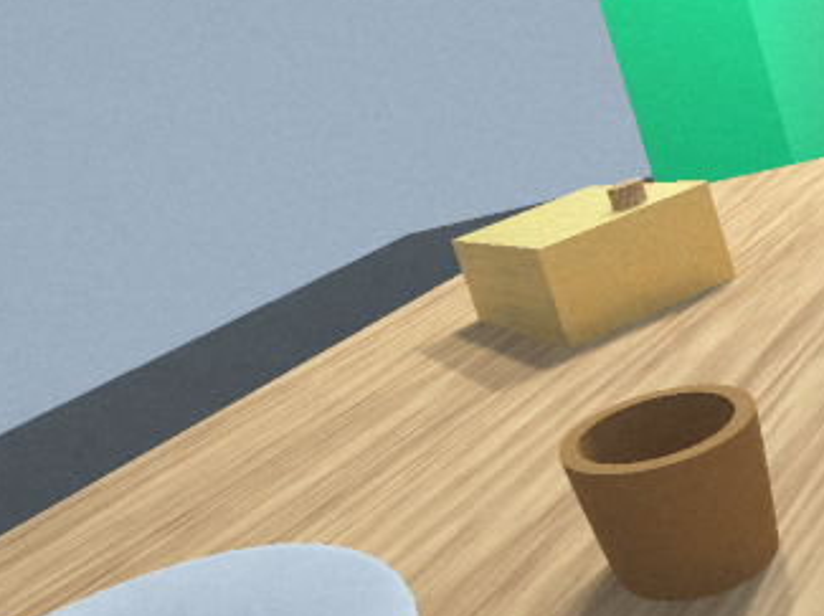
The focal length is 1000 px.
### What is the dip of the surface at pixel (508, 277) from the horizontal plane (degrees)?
about 90°

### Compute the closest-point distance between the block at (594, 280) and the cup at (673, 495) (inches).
about 7.6 inches

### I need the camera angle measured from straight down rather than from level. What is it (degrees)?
about 80°

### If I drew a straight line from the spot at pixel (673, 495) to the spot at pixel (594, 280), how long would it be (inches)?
about 9.8 inches

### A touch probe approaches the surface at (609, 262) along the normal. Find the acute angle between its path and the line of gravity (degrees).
about 90°

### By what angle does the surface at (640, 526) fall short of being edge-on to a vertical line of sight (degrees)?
about 7°

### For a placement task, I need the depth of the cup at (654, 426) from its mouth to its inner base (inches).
about 1.2 inches

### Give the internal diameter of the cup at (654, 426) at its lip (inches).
about 1.6 inches

